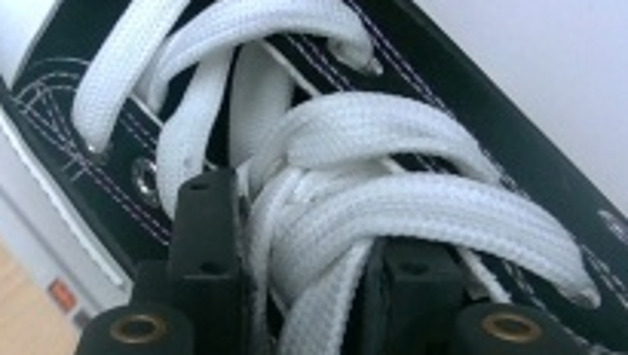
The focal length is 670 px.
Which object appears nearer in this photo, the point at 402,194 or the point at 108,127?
the point at 402,194

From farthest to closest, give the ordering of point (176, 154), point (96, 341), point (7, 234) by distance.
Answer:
point (7, 234)
point (176, 154)
point (96, 341)

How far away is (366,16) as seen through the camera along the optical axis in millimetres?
129

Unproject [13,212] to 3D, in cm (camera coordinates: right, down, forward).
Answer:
(-8.9, 1.0, 18.9)

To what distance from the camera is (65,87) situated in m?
0.140

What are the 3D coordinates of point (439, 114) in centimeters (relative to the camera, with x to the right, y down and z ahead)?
(2.0, -1.0, 11.2)

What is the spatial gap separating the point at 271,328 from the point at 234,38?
0.055 m

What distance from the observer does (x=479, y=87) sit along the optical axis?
0.401 feet

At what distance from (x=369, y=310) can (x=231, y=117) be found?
0.200 ft

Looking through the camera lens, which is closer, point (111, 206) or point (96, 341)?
point (96, 341)

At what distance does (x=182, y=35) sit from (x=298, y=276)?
58 millimetres

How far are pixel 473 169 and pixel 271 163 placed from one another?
0.034 m

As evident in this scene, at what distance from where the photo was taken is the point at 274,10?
12.3 cm

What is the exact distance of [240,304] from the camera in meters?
0.084

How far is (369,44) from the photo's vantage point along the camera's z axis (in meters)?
0.126

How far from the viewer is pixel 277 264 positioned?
0.338 feet

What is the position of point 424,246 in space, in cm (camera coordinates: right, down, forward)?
(1.5, 1.0, 9.6)

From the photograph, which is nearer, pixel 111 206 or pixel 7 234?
pixel 111 206

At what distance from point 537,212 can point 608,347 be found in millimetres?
23

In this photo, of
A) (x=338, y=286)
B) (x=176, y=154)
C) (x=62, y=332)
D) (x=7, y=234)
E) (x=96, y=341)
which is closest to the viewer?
(x=96, y=341)

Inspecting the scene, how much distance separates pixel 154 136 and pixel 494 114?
66 mm

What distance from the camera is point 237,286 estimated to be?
8.4cm

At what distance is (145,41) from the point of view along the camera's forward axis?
5.10 inches
